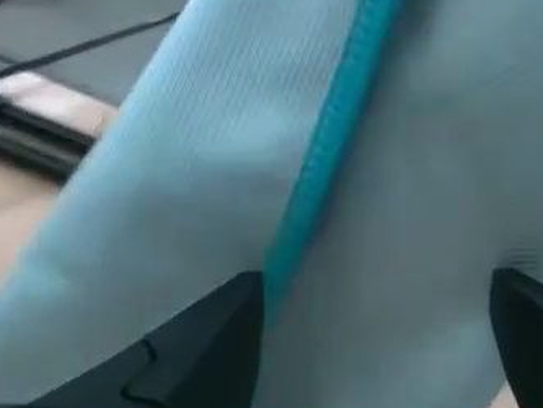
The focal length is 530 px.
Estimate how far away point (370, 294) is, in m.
0.110
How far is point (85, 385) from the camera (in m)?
0.061
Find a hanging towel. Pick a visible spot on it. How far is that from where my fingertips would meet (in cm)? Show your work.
Where the fingertips would meet: pixel (381, 297), depth ≈ 11.0 cm
Hanging towel: pixel (459, 152), depth ≈ 10.6 cm
Forward = object depth − fingertip depth = 10.6 − 11.0 = -0.4 cm
Right of the fingertips ≈ 1.5 cm
Down from the fingertips ≈ -3.0 cm
Straight-line distance = √(forward² + right² + down²) = √((-0.4)² + 1.5² + (-3.0)²) = 3.4 cm
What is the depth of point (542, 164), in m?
0.107
